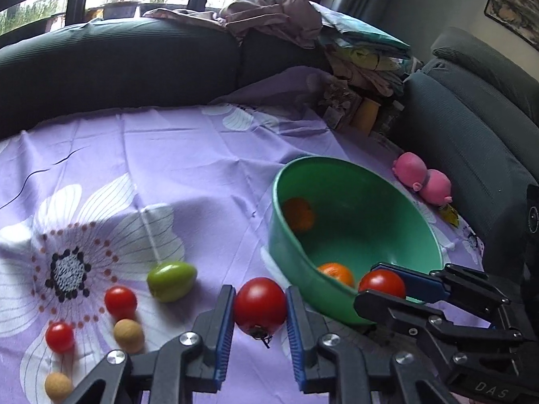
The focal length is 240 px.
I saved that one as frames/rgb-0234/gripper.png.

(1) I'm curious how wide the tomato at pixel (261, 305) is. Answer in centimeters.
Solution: 2.6 cm
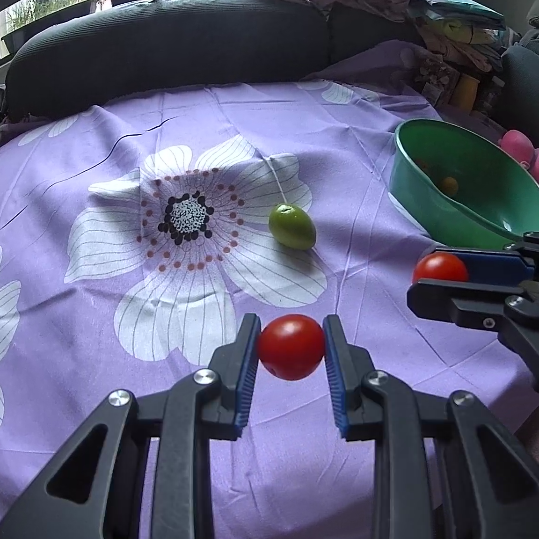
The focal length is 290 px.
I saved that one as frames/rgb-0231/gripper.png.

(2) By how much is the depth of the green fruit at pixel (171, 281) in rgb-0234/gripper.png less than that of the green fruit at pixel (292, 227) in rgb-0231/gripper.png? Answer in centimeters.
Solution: 4.4 cm
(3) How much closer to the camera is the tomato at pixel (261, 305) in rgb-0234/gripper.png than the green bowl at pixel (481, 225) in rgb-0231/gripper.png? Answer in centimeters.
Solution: 8.2 cm
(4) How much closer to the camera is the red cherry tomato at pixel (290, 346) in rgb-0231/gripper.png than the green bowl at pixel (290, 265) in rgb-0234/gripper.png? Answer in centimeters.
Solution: 9.7 cm
